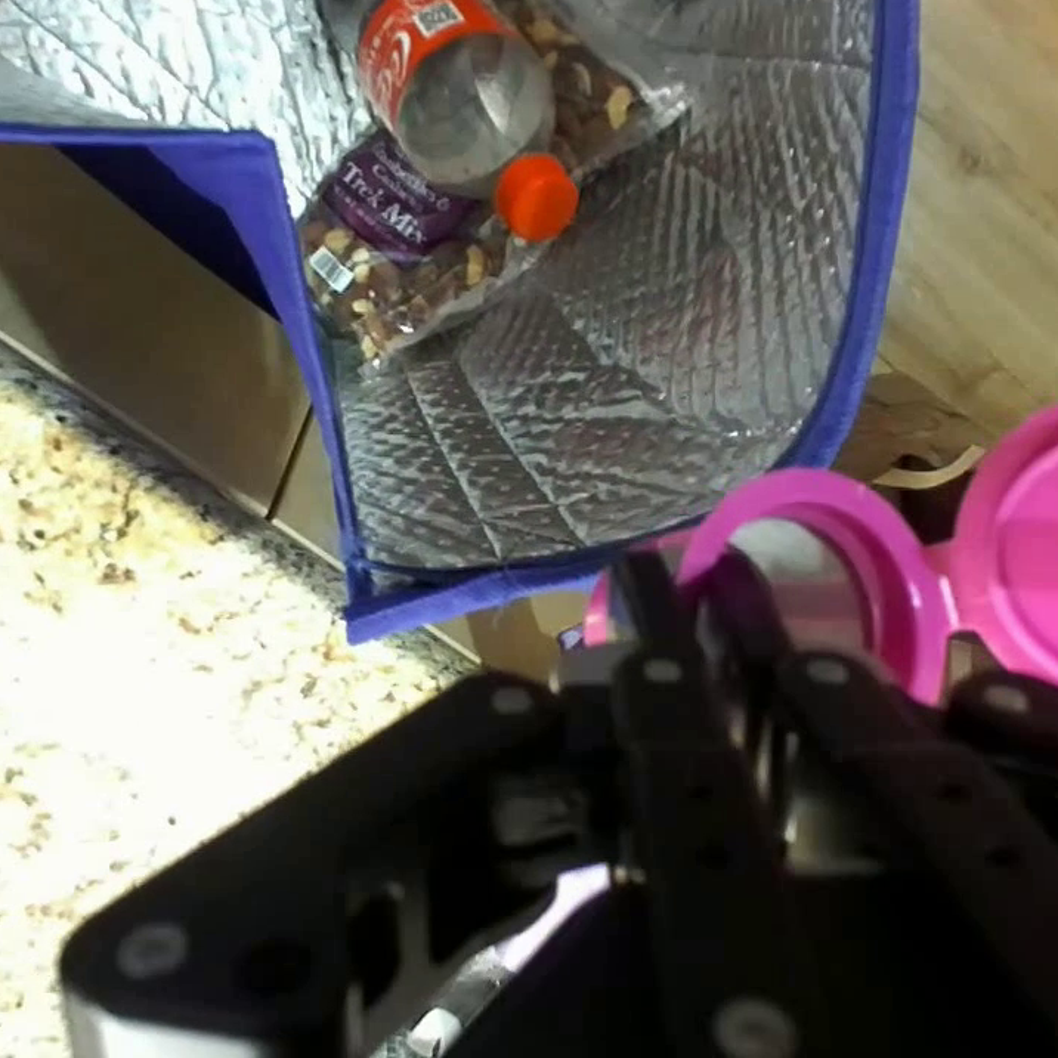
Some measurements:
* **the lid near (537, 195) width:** 3.3 cm
